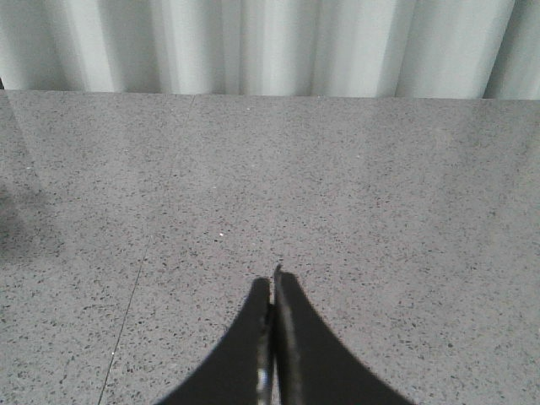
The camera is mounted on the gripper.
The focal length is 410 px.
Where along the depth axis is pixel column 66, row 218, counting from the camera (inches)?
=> 15.6
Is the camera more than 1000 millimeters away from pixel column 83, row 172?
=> no
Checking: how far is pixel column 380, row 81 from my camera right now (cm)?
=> 62.9
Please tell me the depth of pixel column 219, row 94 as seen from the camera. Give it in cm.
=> 62.8
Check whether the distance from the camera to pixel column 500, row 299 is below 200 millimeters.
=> no
